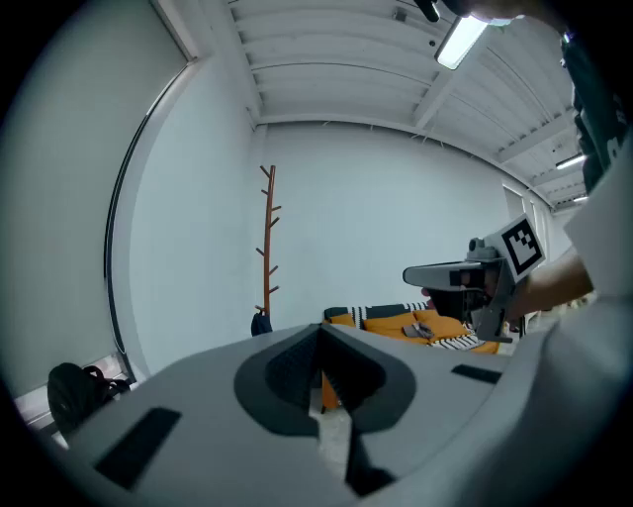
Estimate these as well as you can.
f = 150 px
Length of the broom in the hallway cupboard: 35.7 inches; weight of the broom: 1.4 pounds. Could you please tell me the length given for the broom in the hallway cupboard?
The broom's length is given as 35.7 inches.
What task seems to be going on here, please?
Someone seems to be using hand-held grippers in a room with a sofa and a coat stand, though the exact task isn't clear.
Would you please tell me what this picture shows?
It shows a fisheye view of a white-walled room from a gripper, with a wooden coat stand, an orange sofa with cushions, a black bag on the left, and a hand holding a device with a square black-and-white marker on the right.
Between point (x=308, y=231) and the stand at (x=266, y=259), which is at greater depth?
Point (x=308, y=231) is the farther one.
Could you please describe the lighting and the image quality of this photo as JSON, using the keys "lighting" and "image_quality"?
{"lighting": "indoor, with bright ceiling lights", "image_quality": "wide-angle fisheye distortion with dark corners and a slightly soft look"}
